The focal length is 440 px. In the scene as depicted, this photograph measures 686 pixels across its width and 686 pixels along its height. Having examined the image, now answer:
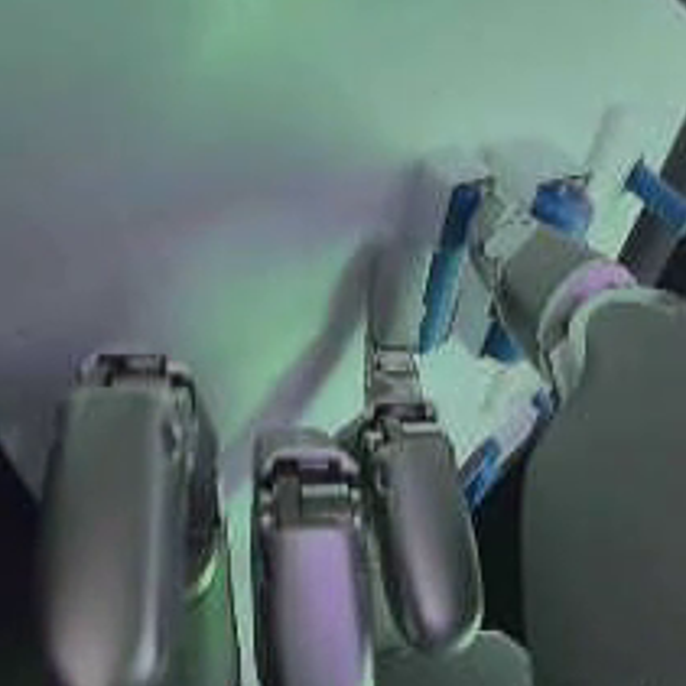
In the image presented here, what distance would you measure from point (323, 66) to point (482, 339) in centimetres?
10.7

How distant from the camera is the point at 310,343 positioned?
0.431 feet

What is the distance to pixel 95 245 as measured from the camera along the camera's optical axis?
3.12 inches

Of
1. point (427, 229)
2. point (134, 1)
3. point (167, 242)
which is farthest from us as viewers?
point (427, 229)

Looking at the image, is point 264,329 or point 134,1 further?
point 264,329

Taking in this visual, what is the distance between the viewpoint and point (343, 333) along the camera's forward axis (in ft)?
0.453

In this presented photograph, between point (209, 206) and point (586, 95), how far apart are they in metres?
0.147

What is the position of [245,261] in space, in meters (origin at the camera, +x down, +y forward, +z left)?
(-0.015, 0.103, 0.023)

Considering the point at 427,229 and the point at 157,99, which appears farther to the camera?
the point at 427,229

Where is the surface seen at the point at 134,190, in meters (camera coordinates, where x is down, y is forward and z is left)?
(-0.023, 0.079, 0.040)

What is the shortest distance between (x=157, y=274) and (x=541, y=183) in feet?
0.360

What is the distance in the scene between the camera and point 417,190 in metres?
0.123

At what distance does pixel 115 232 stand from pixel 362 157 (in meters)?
0.058

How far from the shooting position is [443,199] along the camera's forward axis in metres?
0.115

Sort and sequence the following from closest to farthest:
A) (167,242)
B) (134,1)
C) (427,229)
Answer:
(134,1)
(167,242)
(427,229)

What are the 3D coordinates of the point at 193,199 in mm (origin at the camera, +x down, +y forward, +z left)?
(-23, 87, 31)

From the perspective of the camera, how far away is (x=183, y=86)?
0.074 metres

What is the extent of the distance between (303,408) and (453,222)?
0.222ft

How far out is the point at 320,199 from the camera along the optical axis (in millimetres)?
106

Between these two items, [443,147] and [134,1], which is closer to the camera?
[134,1]

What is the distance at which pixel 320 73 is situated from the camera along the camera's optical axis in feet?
0.289

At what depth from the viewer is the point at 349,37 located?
0.087m

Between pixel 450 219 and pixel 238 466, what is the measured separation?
8.9cm
